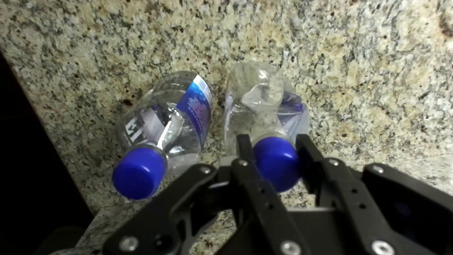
Give your best guess for how wide the blue cap at pixel <137, 175> is. Measure in metres.
0.028 m
Of the blue cap at pixel <137, 175> and the bottle at pixel <161, 129>, which one is farther from the camera?
the bottle
What is the Euclidean distance between the blue cap at pixel <137, 175> and the bottle at pixel <161, 129>, in metres?
0.041 m
